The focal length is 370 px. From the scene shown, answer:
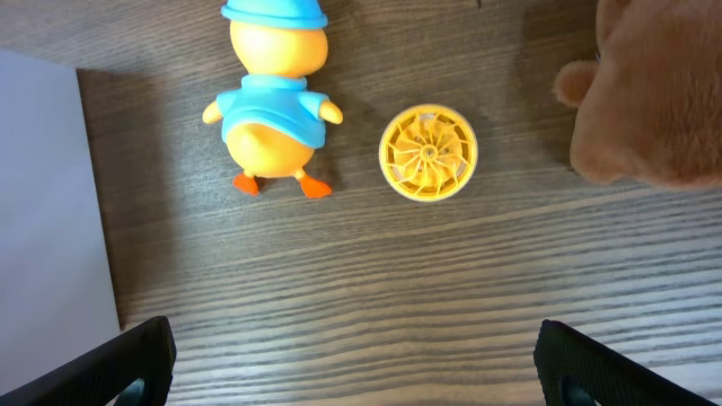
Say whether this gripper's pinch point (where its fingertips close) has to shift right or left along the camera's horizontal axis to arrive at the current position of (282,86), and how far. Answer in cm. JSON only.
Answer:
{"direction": "left", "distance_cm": 4.0}

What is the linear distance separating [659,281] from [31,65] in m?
0.390

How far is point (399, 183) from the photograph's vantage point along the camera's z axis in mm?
198

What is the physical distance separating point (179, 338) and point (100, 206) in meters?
0.109

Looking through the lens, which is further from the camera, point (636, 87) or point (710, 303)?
point (710, 303)

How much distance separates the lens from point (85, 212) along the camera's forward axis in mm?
244

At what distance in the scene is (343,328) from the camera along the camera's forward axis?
24.0cm

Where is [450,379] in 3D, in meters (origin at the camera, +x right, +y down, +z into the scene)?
(0.060, 0.114, 0.233)

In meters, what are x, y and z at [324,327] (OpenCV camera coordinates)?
(-0.022, 0.083, 0.242)

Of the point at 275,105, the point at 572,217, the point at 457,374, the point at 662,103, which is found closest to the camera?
the point at 662,103

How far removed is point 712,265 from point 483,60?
172 mm

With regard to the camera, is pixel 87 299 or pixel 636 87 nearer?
pixel 636 87

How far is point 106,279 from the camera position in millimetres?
257

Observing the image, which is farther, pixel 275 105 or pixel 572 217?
pixel 572 217

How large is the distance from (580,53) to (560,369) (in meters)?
0.184

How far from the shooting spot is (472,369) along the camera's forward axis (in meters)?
0.231

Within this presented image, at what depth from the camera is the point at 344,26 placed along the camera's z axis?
0.217m

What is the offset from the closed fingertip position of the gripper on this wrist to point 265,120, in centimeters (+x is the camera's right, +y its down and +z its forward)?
(-4.5, -7.5, 8.7)

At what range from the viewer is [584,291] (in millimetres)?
215

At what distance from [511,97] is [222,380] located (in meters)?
0.267

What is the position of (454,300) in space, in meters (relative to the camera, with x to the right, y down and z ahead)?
(0.060, 0.061, 0.227)

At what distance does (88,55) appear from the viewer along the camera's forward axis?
24.5 centimetres

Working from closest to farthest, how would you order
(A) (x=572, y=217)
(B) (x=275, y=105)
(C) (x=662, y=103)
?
(C) (x=662, y=103)
(B) (x=275, y=105)
(A) (x=572, y=217)

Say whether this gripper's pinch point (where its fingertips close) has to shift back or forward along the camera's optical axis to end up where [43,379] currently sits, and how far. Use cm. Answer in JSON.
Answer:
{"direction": "back", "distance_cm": 3.2}

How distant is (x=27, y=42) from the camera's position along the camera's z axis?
0.251m

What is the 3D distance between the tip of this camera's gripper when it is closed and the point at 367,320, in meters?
0.149

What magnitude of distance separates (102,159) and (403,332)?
23.6 centimetres
